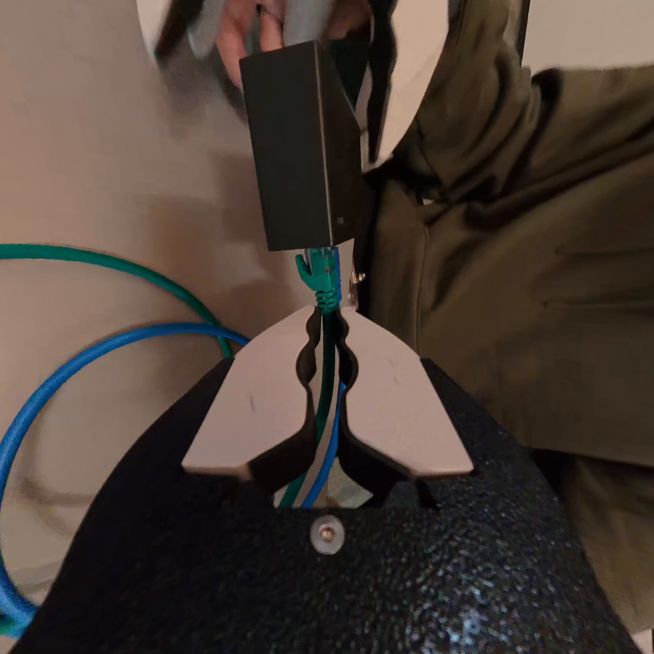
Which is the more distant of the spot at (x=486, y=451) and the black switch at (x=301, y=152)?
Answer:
The black switch at (x=301, y=152)
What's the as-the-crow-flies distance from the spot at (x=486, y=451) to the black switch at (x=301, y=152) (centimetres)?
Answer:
9.4 cm
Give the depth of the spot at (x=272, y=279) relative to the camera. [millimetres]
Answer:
229 mm
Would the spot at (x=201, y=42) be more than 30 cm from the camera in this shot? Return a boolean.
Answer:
False
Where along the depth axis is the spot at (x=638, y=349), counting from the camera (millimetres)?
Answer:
262 mm
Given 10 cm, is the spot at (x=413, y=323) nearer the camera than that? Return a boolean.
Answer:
False
